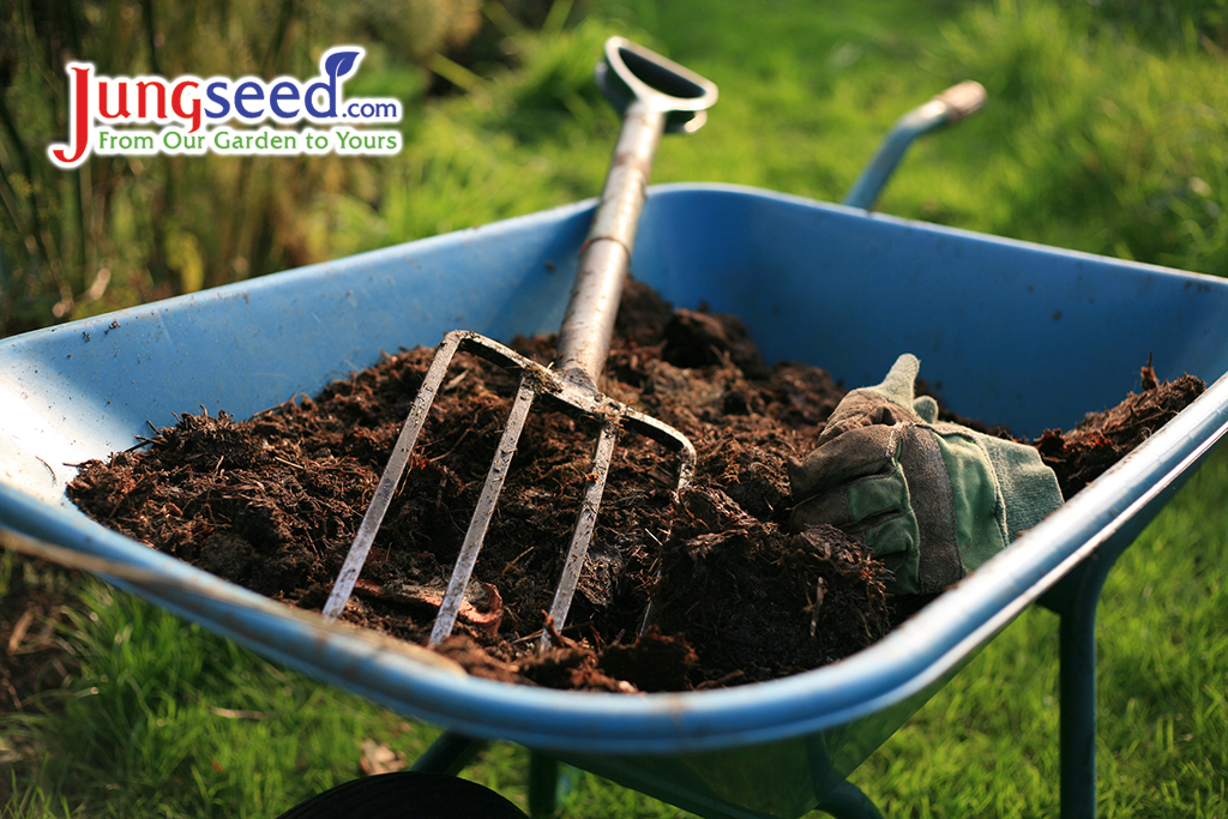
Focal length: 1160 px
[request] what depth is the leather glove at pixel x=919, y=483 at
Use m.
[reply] Roughly 0.87m from the viewpoint.
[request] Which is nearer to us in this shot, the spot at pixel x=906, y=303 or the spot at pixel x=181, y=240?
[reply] I'd say the spot at pixel x=906, y=303.
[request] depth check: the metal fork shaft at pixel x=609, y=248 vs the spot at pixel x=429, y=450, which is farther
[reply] The metal fork shaft at pixel x=609, y=248 sits farther back.
